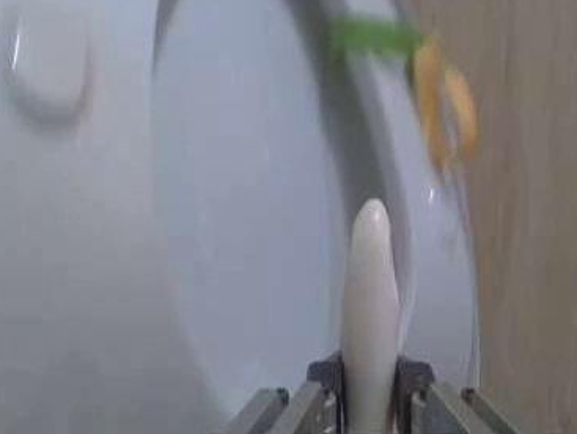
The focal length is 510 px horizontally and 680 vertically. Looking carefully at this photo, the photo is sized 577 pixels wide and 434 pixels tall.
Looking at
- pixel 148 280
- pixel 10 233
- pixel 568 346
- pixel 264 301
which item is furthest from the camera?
pixel 568 346

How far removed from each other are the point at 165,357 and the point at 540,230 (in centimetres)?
60.2

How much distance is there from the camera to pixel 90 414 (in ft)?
0.73

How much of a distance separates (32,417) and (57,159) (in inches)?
3.02

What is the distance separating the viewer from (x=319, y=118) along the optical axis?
1.401 feet

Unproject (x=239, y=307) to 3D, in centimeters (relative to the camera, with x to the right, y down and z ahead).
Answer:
(-3.3, 4.6, 35.1)

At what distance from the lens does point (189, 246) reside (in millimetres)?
330

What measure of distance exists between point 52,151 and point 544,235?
64.5 centimetres

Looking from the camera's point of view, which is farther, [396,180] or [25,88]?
[396,180]

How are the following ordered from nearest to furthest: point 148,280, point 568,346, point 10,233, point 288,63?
point 10,233
point 148,280
point 288,63
point 568,346

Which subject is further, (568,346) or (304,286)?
(568,346)

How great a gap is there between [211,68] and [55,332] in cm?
19.3

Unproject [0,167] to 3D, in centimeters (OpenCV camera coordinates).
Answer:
(-10.8, -1.4, 20.4)

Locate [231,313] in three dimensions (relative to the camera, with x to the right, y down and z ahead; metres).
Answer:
(-0.038, 0.048, 0.344)

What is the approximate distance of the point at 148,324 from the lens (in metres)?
0.24

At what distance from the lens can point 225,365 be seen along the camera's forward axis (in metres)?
0.34

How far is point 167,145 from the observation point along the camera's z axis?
0.33 metres

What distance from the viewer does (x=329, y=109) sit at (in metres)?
0.43

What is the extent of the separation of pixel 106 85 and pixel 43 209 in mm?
53

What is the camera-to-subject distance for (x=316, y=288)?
398 millimetres

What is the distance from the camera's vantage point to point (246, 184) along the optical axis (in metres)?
0.37

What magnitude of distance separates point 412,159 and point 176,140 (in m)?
0.19
